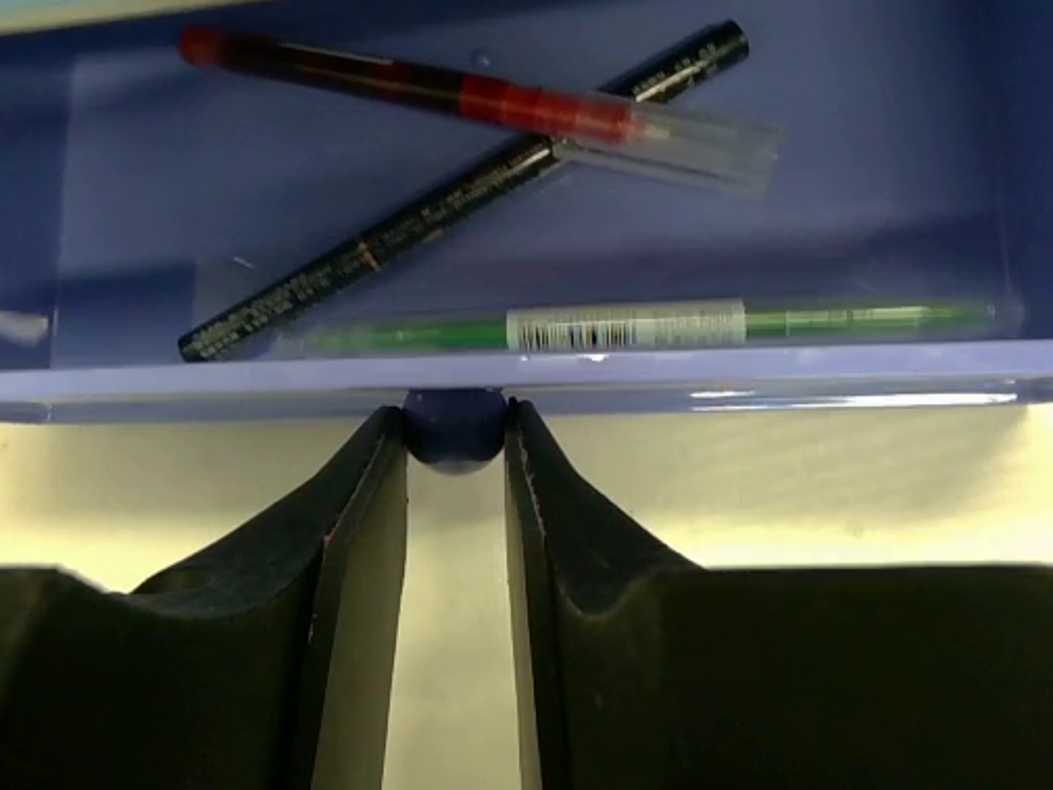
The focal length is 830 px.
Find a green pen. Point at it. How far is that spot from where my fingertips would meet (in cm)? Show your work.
Where the fingertips would meet: pixel (459, 423), depth ≈ 14.9 cm
Green pen: pixel (703, 322), depth ≈ 17.3 cm
Ahead = object depth - fingertip depth = 17.3 - 14.9 = 2.4 cm
Right of the fingertips ≈ 5.0 cm
Down from the fingertips ≈ -1.8 cm
Straight-line distance = √(ahead² + right² + down²) = √(2.4² + 5.0² + (-1.8)²) = 5.8 cm
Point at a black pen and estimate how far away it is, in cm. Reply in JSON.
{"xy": [718, 48], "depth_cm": 18.0}
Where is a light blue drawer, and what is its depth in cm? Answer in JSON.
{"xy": [69, 180], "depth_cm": 20.7}
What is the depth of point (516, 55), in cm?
19.2
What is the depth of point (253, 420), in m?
0.190
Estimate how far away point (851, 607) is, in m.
0.032
